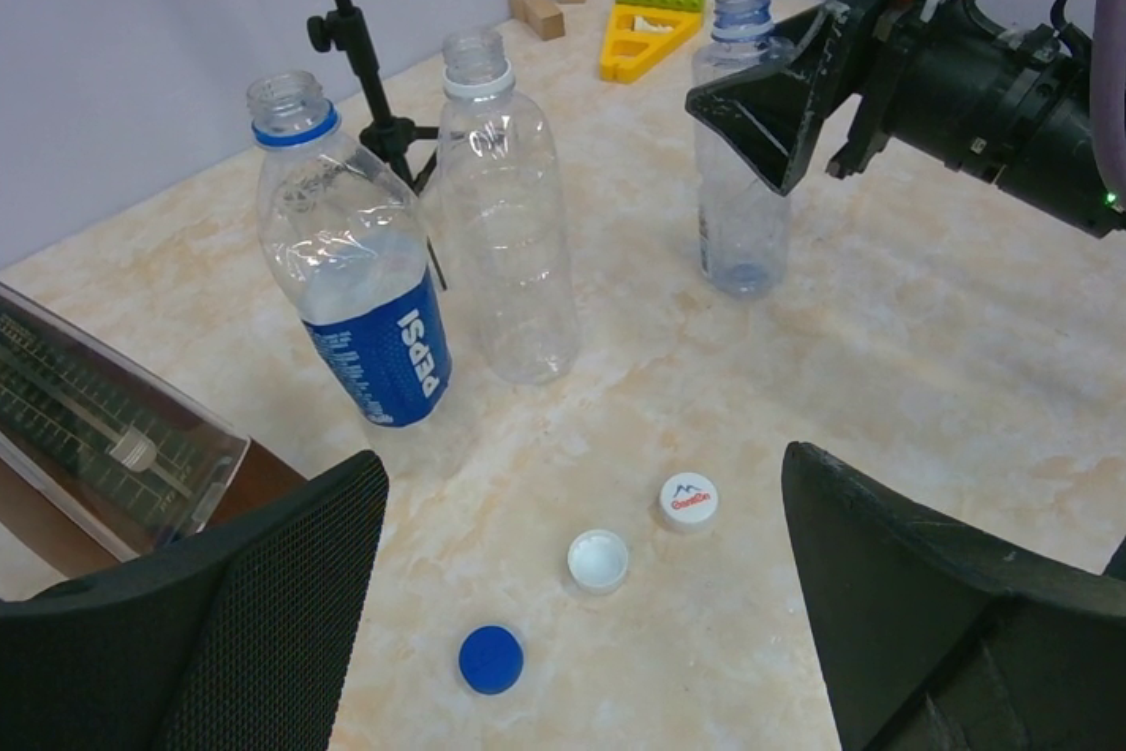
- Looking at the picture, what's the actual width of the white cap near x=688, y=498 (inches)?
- Roughly 1.2 inches
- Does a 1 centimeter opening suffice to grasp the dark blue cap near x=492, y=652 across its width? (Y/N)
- N
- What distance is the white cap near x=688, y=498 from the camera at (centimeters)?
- Roughly 36.9 centimeters
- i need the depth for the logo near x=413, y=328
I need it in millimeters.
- Roughly 315 millimeters
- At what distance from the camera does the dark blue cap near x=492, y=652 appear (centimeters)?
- Roughly 33.0 centimeters
